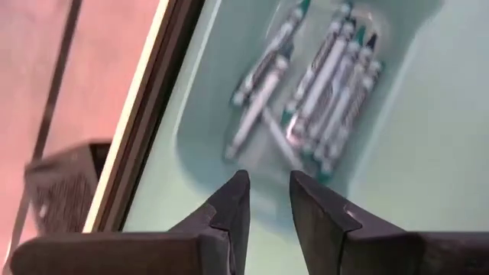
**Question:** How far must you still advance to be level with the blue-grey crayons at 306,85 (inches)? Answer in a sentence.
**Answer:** Moving straight along its axis, the tool tip reaches the level of the blue-grey crayons at 306,85 after 3.2 inches.

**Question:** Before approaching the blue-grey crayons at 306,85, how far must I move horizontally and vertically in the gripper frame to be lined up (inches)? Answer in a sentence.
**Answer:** The in-plane displacement from the gripper axis to the blue-grey crayons at 306,85 amounts to 1.2 inches to the right and 1.3 inches up.

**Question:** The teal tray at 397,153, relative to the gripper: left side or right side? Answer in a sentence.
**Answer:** The teal tray at 397,153 is positioned to the gripper's right.

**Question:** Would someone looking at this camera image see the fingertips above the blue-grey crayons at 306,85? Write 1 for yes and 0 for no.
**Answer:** 0.

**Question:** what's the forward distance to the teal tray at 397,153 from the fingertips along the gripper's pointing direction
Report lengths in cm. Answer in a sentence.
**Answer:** Looking down the gripper's axis, the fingertips are behind the teal tray at 397,153 by 6.0 centimeters.

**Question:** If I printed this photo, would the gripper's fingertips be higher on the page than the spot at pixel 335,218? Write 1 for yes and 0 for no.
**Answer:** 1.

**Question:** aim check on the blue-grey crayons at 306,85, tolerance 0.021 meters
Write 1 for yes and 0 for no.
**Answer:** 0

